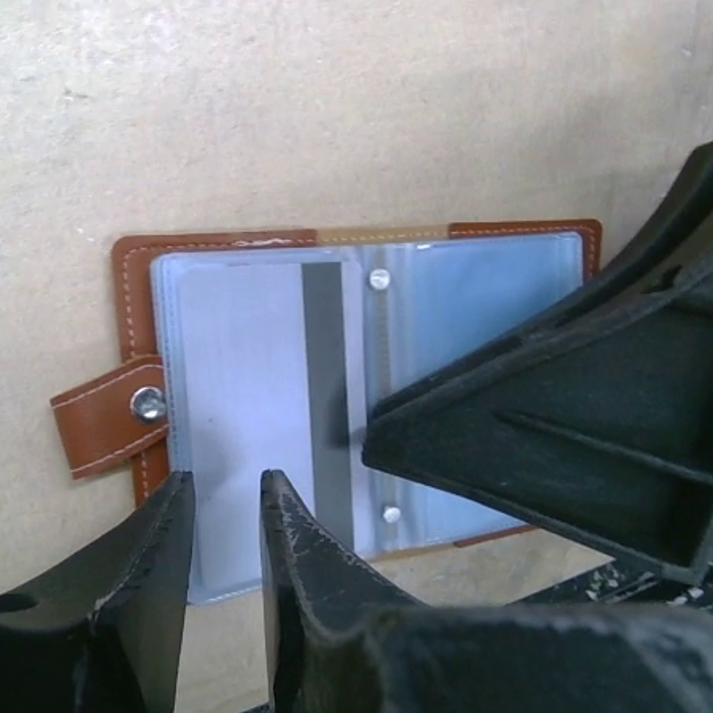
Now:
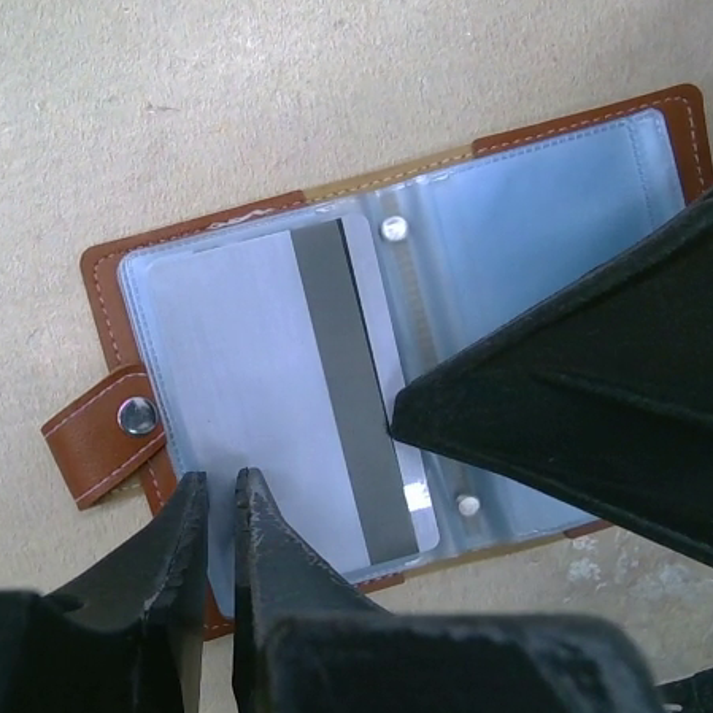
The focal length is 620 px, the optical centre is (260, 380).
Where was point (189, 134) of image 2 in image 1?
[106, 124]
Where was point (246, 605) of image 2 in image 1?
on the gripper
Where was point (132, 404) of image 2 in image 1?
moved
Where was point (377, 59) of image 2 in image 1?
[281, 78]
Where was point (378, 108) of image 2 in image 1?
[280, 123]
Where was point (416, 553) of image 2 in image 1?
hidden
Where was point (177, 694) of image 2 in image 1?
on the gripper
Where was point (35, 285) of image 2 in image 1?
out of view
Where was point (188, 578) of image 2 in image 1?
on the gripper
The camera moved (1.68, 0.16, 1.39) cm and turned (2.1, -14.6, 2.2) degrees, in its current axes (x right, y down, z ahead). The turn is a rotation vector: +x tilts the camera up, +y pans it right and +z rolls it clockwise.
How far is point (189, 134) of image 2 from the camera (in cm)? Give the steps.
In image 1: (106, 124)
Lens distortion: small
Corrected for the turn = (106, 124) rotated by (-2.1, 14.6, -2.2) degrees = (259, 161)
Shift in x = 259 - 189 = 70 px
Pixels from centre = 259 - 260 = -1 px
Depth = (focal length * move right - pixels from centre * move ahead) / shift = (620 * 1.68 - (-1) * 1.39) / 70 = (1041.6 - (-1.39)) / 70 = 1042.99 / 70 = 14.9 cm
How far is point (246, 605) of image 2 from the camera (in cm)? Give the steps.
In image 1: it moves with the camera, so can't triangulate
Depth ~ 7.1 cm
